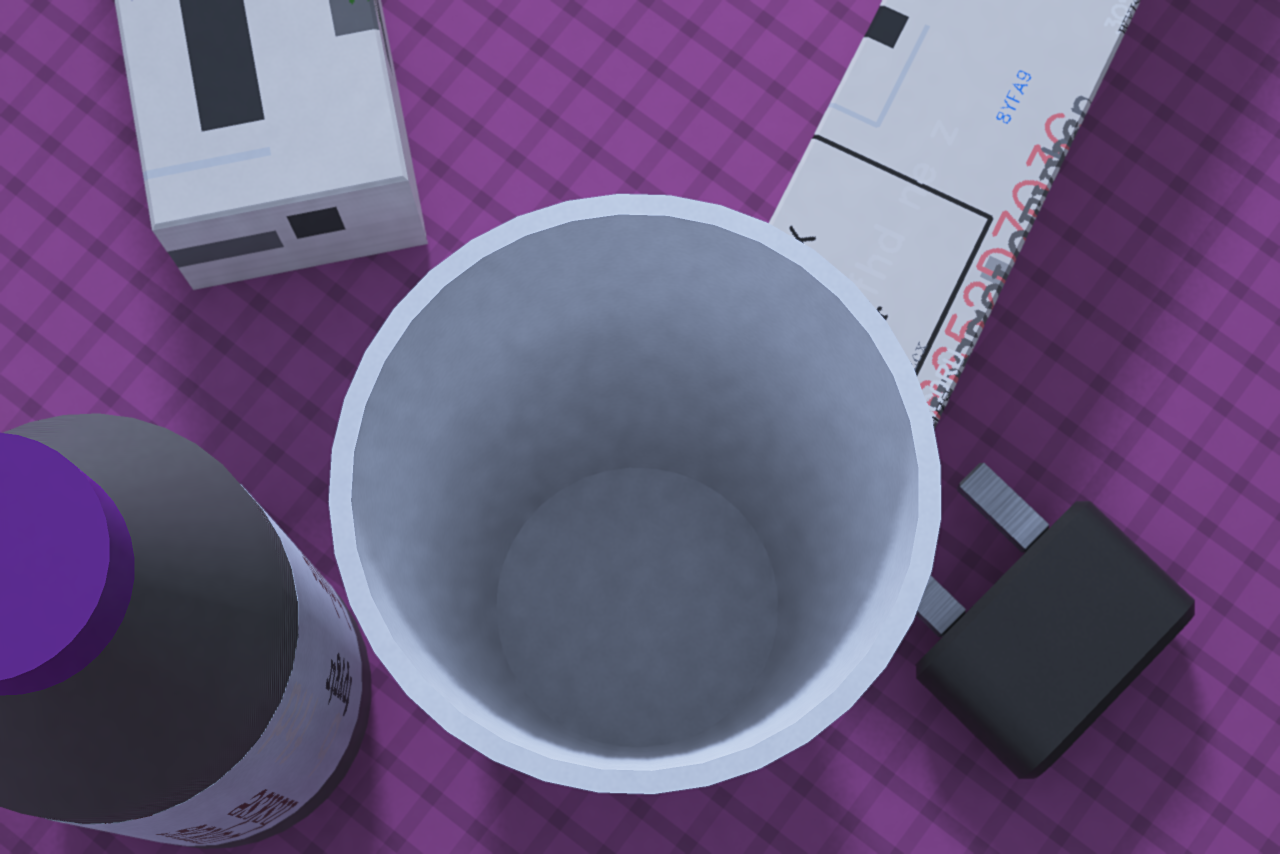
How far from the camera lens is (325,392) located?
41.4cm

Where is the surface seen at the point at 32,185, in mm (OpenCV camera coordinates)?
(-118, -47, 423)

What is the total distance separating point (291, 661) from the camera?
1.025ft

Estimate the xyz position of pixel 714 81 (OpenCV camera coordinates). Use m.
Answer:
(0.015, -0.068, 0.428)

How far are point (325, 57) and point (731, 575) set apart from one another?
0.390 ft

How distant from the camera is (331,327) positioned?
1.367 feet

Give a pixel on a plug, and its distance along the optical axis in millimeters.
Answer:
[1047,629], 384 millimeters

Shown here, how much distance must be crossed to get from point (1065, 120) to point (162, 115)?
16.0 centimetres

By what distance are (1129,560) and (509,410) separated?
0.116 m

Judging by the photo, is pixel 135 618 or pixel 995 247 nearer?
pixel 135 618

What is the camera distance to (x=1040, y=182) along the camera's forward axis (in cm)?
38.7

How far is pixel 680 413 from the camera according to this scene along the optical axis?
0.375m

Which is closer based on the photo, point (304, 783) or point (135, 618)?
point (135, 618)

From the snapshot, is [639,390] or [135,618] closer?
[135,618]

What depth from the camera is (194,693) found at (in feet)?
0.944

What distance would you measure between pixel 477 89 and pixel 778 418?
113 mm

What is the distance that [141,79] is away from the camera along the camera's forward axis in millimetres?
388

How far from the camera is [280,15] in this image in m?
0.391
